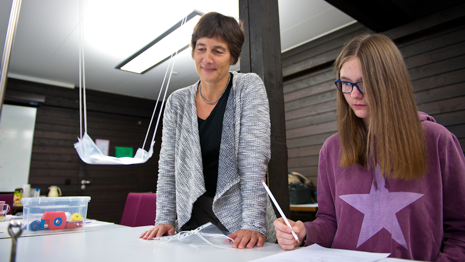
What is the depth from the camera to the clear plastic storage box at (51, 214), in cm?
130.4
